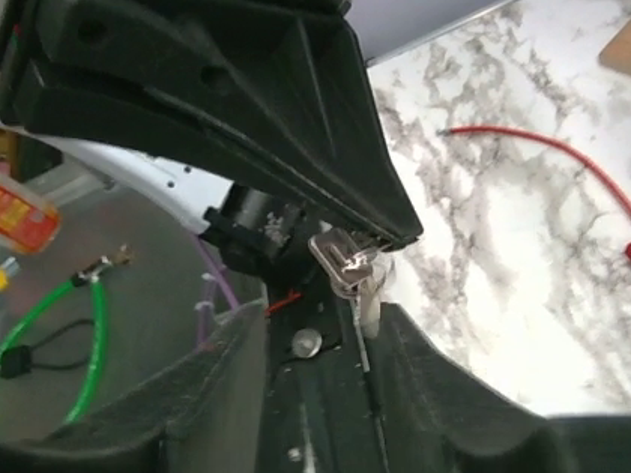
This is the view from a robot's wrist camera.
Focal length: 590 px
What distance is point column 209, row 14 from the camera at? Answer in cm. about 17cm
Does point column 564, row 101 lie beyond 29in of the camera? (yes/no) no
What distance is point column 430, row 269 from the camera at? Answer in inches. about 22in
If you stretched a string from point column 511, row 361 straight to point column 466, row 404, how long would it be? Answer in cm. about 43cm
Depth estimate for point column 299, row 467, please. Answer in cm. about 51cm
